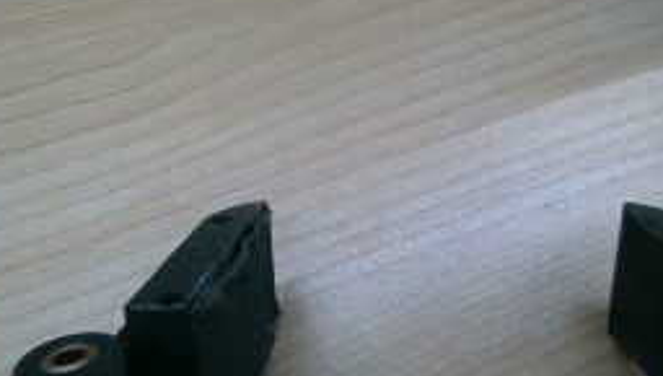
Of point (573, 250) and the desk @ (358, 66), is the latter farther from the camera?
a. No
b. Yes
b
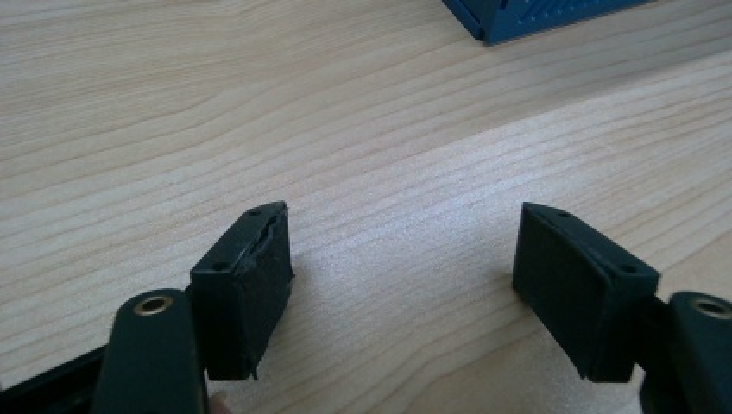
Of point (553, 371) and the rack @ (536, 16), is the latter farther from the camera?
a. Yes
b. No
a
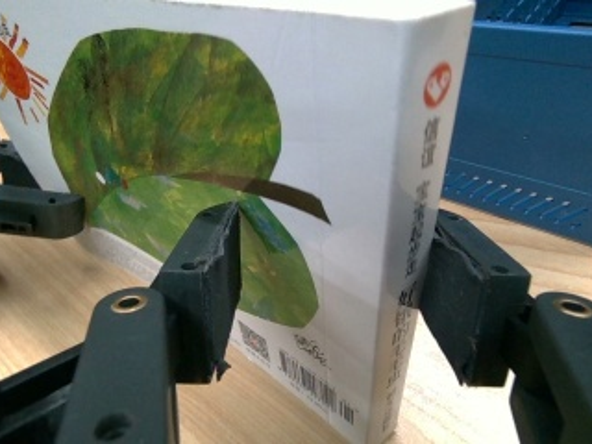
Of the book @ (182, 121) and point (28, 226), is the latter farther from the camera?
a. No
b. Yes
b
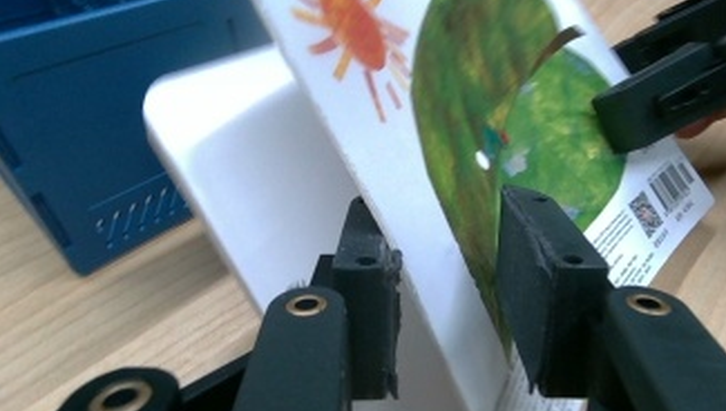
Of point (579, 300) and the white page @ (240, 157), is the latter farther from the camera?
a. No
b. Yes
b
